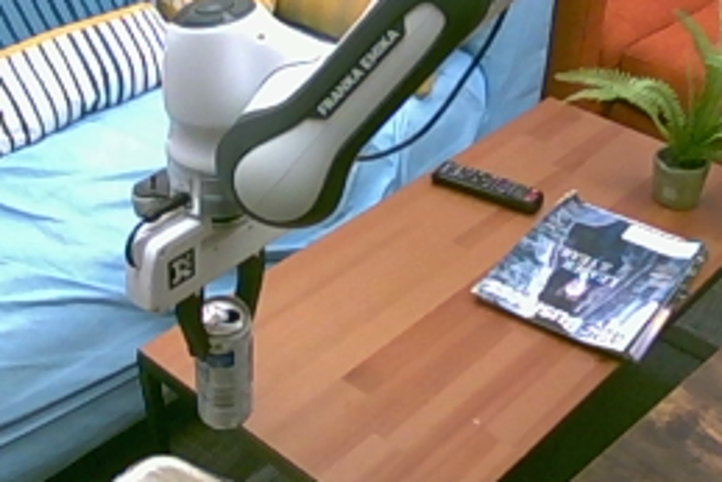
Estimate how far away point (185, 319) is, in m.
1.025
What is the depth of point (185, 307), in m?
1.011
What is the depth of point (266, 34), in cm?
87.4
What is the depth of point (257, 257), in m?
1.054
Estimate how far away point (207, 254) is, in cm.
97.7
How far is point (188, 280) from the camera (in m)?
0.968
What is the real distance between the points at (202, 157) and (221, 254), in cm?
11.4
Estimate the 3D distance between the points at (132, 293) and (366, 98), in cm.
30.3
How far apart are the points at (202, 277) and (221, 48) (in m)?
0.222
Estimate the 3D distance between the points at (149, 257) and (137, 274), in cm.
2.3
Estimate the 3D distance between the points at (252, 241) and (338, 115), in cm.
26.9
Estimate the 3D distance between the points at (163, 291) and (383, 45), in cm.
31.8
